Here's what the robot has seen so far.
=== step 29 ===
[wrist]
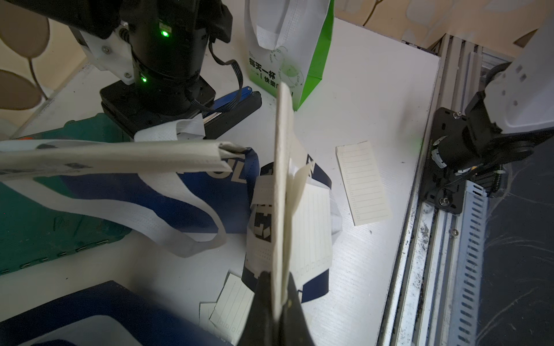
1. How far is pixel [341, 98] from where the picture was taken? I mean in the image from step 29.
about 40.3cm
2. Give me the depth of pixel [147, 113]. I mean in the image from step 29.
about 19.2cm
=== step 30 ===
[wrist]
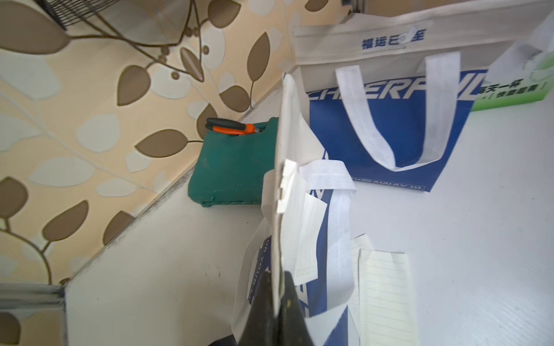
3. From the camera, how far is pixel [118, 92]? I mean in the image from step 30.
about 37.5cm
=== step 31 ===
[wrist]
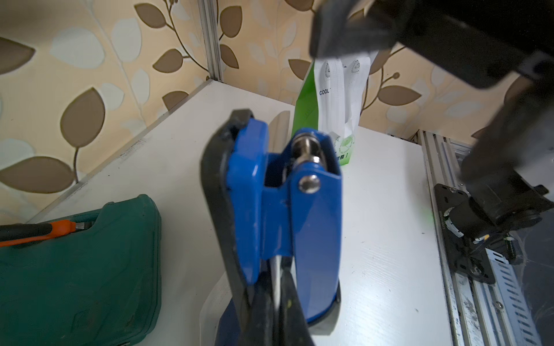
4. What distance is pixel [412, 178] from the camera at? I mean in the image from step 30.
about 30.8cm
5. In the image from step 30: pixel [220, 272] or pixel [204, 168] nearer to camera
pixel [220, 272]
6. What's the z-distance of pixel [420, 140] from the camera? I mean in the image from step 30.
about 25.0cm
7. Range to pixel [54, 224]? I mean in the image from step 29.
about 26.1cm
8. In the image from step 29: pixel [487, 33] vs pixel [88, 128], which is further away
pixel [487, 33]
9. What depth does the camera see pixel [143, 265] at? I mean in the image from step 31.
about 26.1cm
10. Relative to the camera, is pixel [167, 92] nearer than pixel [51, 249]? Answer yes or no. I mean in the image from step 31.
no
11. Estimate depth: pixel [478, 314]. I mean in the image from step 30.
about 24.5cm
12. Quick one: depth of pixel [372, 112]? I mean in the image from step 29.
about 39.6cm
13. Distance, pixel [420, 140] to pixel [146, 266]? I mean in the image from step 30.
about 55.2cm
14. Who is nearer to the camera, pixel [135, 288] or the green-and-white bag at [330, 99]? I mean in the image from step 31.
pixel [135, 288]
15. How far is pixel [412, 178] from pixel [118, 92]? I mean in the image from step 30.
about 55.0cm
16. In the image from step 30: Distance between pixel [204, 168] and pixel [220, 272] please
about 20.1cm
